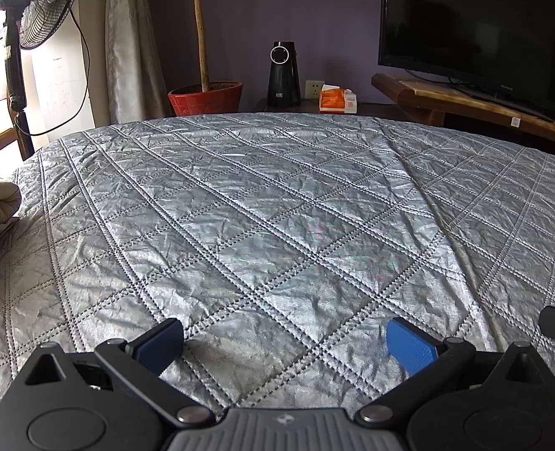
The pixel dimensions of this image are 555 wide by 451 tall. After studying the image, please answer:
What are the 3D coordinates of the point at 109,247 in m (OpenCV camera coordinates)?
(-0.123, 0.014, 0.203)

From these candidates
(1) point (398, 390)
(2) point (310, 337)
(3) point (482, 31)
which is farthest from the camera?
(3) point (482, 31)

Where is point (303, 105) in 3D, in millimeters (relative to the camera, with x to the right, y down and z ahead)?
(89, -428, 1036)

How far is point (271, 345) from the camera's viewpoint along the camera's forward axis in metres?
0.139

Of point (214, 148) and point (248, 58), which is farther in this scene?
point (248, 58)

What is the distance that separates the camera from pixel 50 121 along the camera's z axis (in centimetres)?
83.4

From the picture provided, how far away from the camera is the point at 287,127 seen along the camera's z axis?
1.354 ft

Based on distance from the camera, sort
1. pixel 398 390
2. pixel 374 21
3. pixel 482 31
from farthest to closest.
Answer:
pixel 374 21 → pixel 482 31 → pixel 398 390

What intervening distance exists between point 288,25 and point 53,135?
0.974m

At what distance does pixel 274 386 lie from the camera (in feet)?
0.396

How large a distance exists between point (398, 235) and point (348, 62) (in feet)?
3.740

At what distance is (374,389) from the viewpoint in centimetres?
11.7

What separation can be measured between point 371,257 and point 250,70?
1.168 meters

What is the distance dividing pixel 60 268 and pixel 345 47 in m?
1.240

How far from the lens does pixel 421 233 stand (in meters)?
0.211

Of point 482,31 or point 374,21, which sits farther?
point 374,21

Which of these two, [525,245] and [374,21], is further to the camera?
[374,21]

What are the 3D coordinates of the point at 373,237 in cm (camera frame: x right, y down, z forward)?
(6.6, 0.8, 20.8)

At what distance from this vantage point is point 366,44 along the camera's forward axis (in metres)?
1.058

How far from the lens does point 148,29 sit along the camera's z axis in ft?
2.736

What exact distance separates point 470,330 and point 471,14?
109.5cm

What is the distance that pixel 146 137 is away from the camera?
409 mm

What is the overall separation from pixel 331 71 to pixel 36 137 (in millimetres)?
1167
